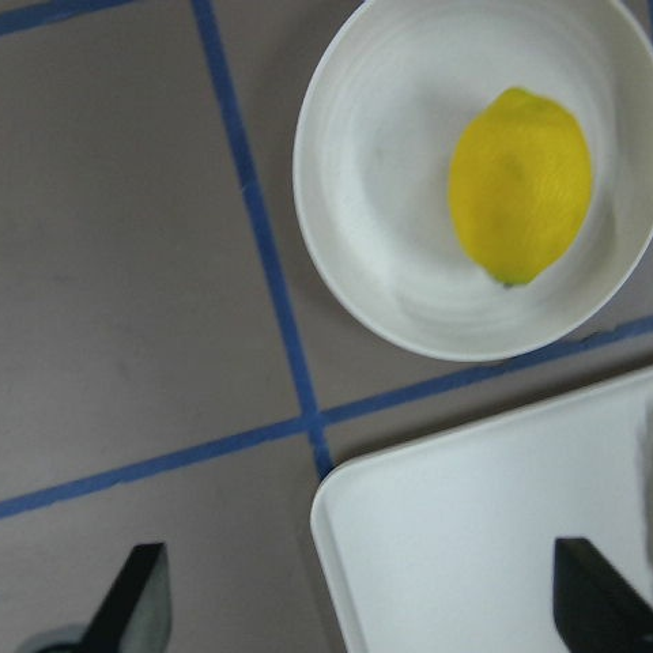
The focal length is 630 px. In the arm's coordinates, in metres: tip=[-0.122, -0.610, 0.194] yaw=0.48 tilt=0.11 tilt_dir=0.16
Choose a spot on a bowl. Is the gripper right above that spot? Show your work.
Bowl: pixel (408, 71)
Going straight down, the gripper lands at: (293, 378)
Offset right in the image ≈ 0.063 m
Offset up in the image ≈ 0.161 m
Image right, in the arm's axes = (cos(yaw), sin(yaw)) = (cos(0.48), sin(0.48)) = (0.887, 0.462)
Image up, in the arm's axes = (-sin(yaw), cos(yaw)) = (-0.462, 0.887)
Move = offset right · image right + offset up · image up = 0.063 · (0.887, 0.462) + 0.161 · (-0.462, 0.887) = (-0.019, 0.172) m
Goal = tip + move = (-0.122, -0.610) + (-0.019, 0.172) = (-0.141, -0.438) m
Length of the move = √((-0.019)² + 0.172²) = 0.173 m
Lined up (within 0.02 m)? 0.173 ≥ 0.02, so no
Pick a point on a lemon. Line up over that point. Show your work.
Lemon: pixel (520, 169)
Going straight down, the gripper lands at: (293, 378)
Offset right in the image ≈ 0.099 m
Offset up in the image ≈ 0.106 m
Image right, in the arm's axes = (cos(yaw), sin(yaw)) = (cos(0.48), sin(0.48)) = (0.887, 0.462)
Image up, in the arm's axes = (-sin(yaw), cos(yaw)) = (-0.462, 0.887)
Move = offset right · image right + offset up · image up = 0.099 · (0.887, 0.462) + 0.106 · (-0.462, 0.887) = (0.039, 0.140) m
Goal = tip + move = (-0.122, -0.610) + (0.039, 0.140) = (-0.083, -0.470) m
Length of the move = √(0.039² + 0.140²) = 0.145 m
Lined up before moving (within 0.02 m)? 0.145 ≥ 0.02, so no
